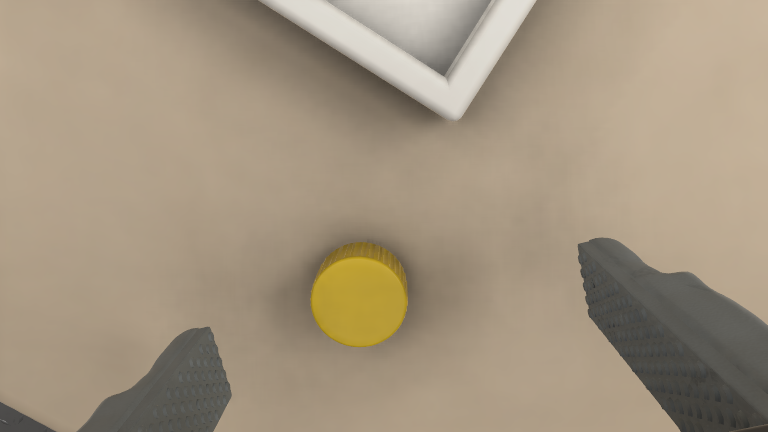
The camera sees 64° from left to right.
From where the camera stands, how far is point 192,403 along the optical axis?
159 mm

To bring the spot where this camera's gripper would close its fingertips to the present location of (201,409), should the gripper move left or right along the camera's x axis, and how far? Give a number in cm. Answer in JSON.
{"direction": "left", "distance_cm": 5.4}

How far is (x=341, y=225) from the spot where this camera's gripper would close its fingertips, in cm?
4.5

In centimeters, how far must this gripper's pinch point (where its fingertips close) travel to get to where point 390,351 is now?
4.3

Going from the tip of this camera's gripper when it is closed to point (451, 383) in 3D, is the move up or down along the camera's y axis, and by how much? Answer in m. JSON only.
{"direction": "down", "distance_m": 0.030}

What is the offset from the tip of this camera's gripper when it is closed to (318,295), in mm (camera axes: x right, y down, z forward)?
(-26, -6, 16)

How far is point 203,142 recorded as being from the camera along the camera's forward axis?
206 mm

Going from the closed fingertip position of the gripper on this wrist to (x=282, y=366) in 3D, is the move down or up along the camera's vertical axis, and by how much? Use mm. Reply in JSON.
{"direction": "down", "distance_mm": 24}

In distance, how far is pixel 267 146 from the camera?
0.21 meters

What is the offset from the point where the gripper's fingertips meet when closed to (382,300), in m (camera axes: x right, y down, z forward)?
(-0.005, -0.004, 0.015)

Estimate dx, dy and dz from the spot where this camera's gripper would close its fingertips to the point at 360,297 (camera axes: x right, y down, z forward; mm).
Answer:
(-12, -5, 15)

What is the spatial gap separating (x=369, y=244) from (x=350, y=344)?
0.03 metres

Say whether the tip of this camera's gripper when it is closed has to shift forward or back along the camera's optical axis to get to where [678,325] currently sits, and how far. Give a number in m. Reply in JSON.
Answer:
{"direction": "back", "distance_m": 0.066}

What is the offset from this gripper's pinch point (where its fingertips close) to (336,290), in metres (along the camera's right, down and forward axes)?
(-0.020, -0.008, 0.015)

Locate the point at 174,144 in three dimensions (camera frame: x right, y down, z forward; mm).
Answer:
(-71, -24, 206)

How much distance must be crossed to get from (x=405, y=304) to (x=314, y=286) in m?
0.03

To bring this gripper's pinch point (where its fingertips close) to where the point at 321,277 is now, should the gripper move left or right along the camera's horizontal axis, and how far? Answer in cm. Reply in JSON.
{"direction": "left", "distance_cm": 2.5}

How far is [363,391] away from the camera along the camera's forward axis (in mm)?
226

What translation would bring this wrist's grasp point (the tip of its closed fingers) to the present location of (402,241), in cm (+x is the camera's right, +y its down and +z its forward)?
(0.2, -2.3, 2.9)

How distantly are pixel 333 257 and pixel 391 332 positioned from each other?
31mm
